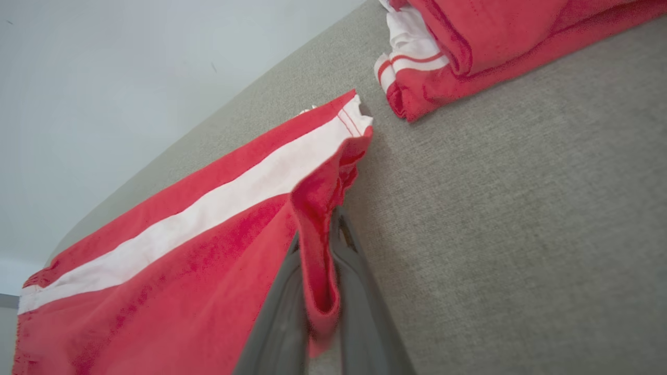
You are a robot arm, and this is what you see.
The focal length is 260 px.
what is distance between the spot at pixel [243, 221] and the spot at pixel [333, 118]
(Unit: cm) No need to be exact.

Roughly 9 centimeters.

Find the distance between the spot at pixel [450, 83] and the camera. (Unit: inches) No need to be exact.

5 inches or so.

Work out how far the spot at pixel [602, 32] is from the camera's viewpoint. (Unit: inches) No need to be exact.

It's about 4 inches away.

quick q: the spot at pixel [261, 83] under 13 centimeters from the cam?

no

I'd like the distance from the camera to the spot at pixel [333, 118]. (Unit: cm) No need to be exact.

Its depth is about 17 centimeters.

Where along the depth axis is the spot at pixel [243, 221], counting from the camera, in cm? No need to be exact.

I'd say 15 centimeters.

